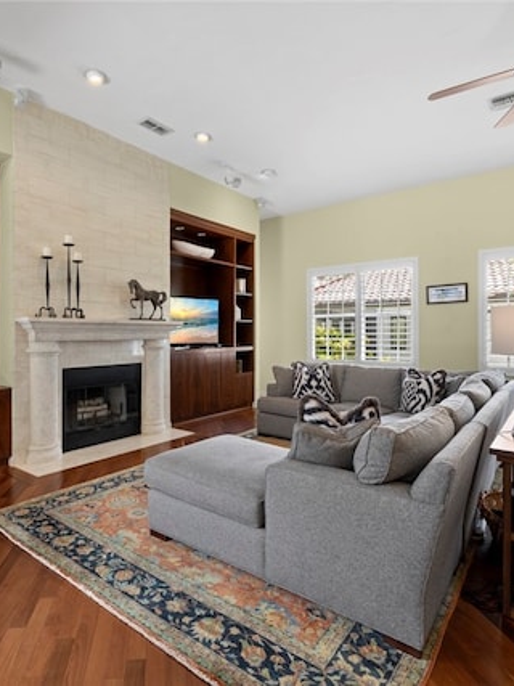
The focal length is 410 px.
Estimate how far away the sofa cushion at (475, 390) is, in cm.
281.4
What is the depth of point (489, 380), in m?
3.664
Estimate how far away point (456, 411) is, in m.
2.281
